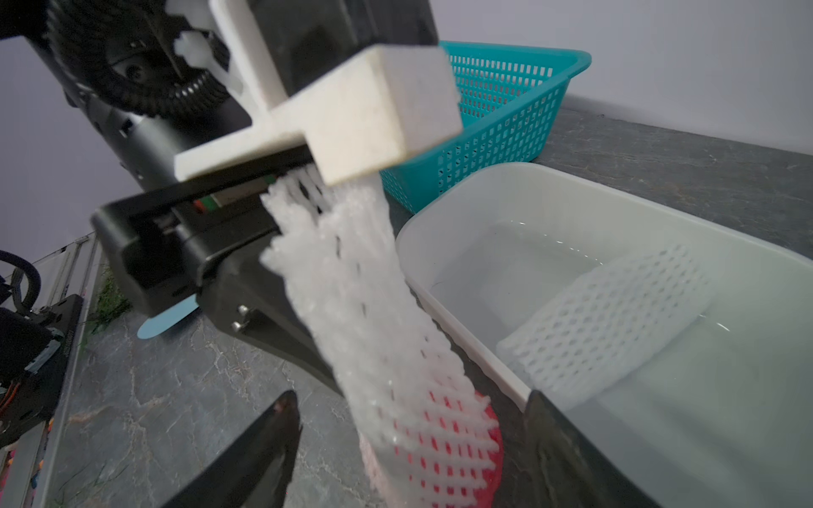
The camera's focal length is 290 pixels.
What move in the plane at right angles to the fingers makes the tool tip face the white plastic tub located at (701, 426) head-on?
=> Right 168 millimetres and down 72 millimetres
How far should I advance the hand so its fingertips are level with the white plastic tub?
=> ~42 millimetres
